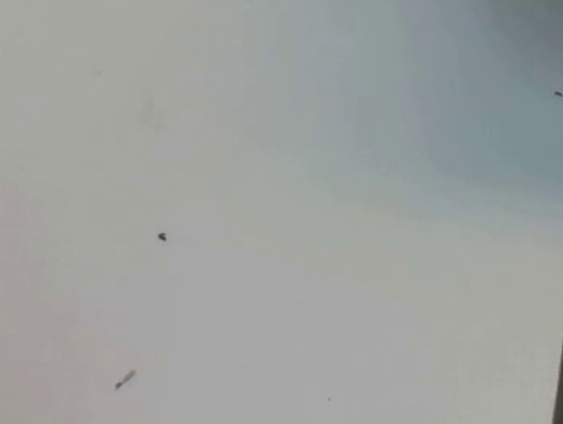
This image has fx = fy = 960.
pixel x=275, y=191 camera depth: 12 in
sensor-to-pixel x=373, y=408 distance: 10 in
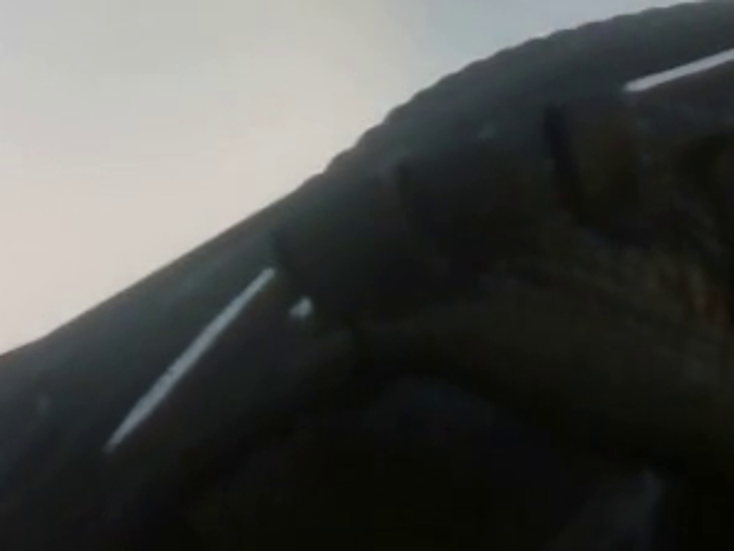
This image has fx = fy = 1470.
pixel x=380, y=99 camera depth: 16 in
sensor-to-pixel x=25, y=128 distance: 16 in
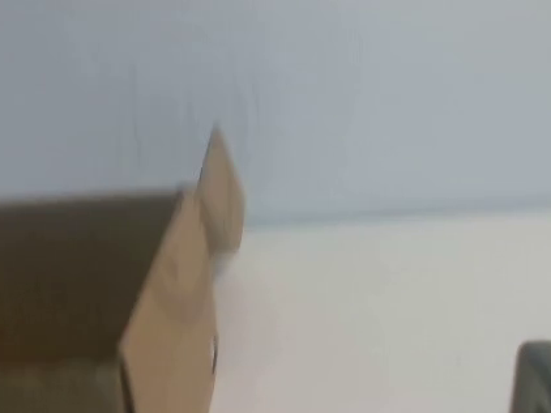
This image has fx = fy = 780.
pixel x=488, y=94 camera depth: 28 in
sensor-to-pixel x=410, y=207 distance: 30 in
